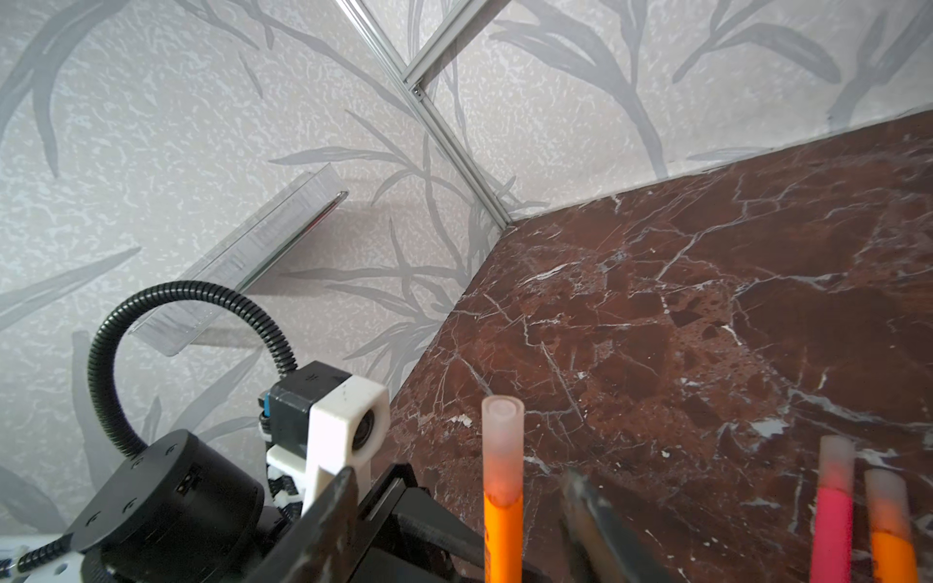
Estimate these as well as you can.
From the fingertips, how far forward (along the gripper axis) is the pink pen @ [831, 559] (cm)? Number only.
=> 4.4
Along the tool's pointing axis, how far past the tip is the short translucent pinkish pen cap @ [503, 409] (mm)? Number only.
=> 28
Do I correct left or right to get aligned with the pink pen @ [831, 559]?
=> right
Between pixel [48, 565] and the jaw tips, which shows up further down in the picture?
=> pixel [48, 565]
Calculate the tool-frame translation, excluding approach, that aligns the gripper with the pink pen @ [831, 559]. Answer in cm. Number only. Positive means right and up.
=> (22.6, -13.2)
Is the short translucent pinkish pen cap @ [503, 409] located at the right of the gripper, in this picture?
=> yes
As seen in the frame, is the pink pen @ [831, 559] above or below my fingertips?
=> below
